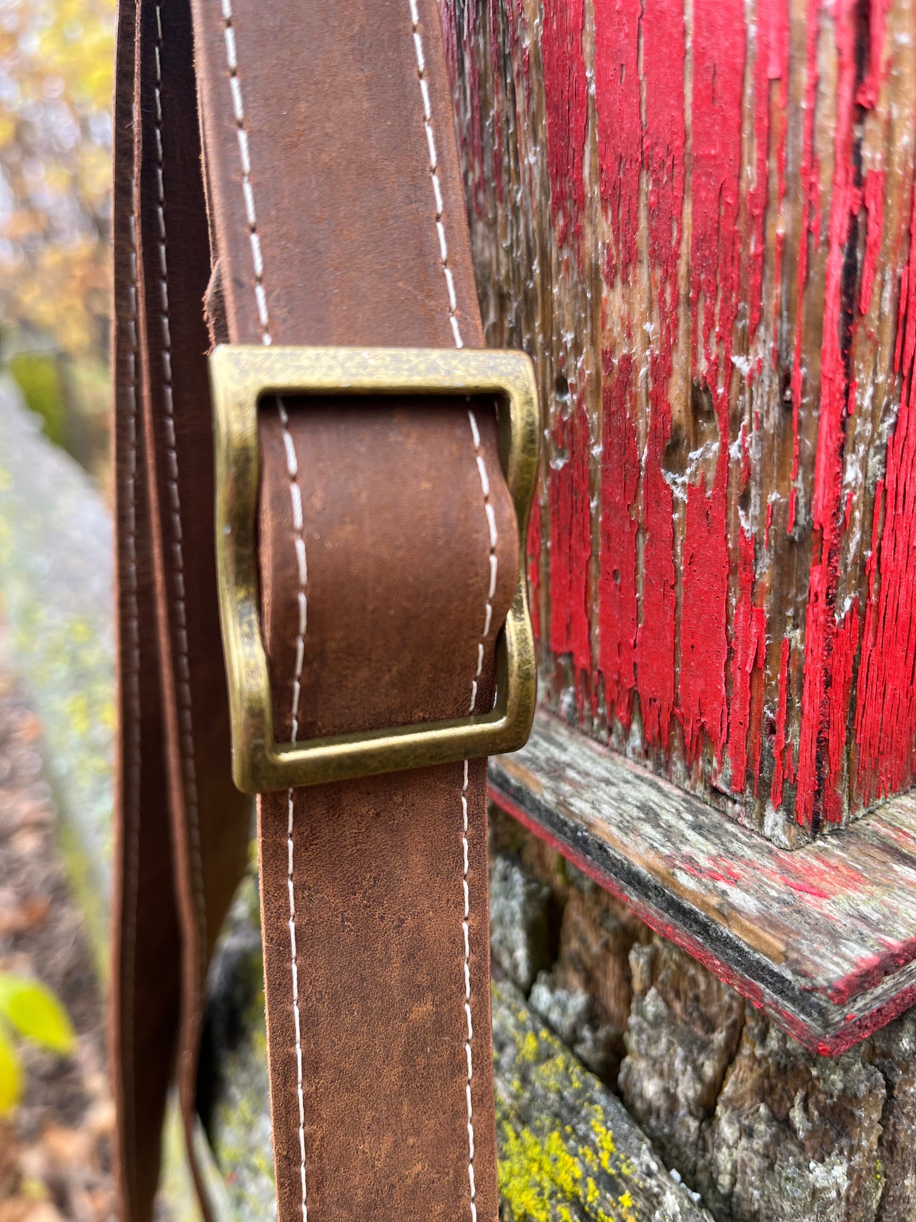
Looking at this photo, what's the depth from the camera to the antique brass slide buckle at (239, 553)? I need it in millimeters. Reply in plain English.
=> The camera sees the antique brass slide buckle at (239, 553) at a depth of 162 millimeters.
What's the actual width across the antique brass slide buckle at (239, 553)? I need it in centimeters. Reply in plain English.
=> The width of the antique brass slide buckle at (239, 553) is 4.5 centimeters.
